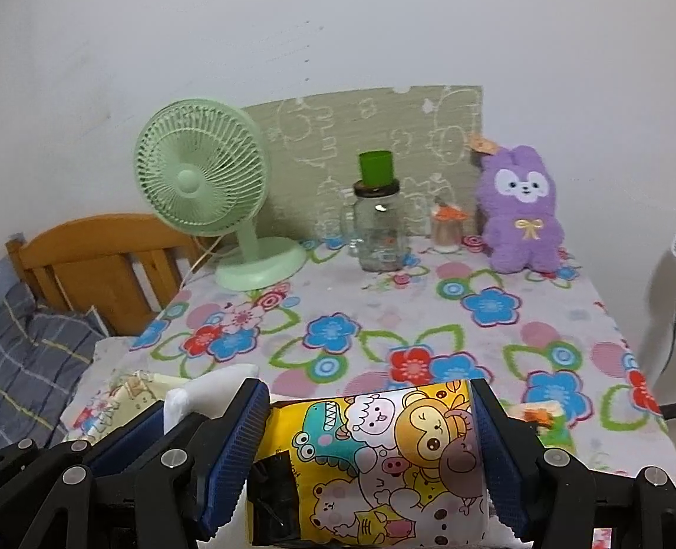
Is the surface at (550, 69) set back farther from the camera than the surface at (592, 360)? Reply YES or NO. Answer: YES
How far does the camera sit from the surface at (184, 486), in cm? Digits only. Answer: 6.7
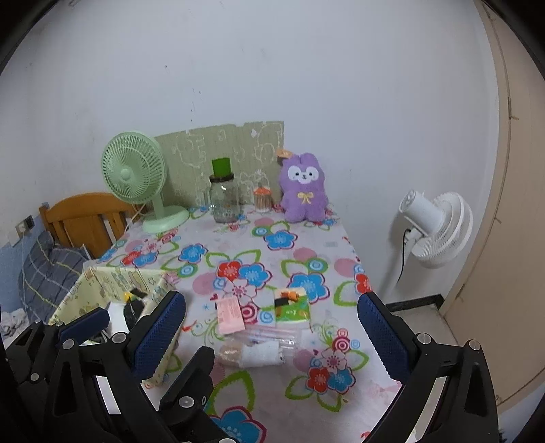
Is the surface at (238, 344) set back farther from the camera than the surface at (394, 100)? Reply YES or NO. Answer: NO
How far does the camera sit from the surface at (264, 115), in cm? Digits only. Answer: 58.0
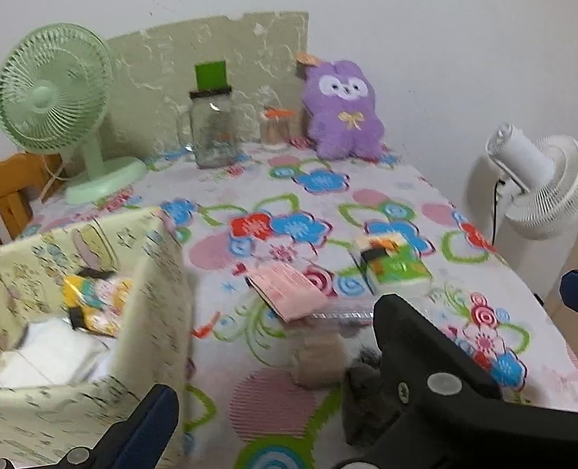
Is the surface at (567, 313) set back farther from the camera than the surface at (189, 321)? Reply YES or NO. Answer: YES
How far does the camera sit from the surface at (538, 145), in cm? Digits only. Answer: 62.8
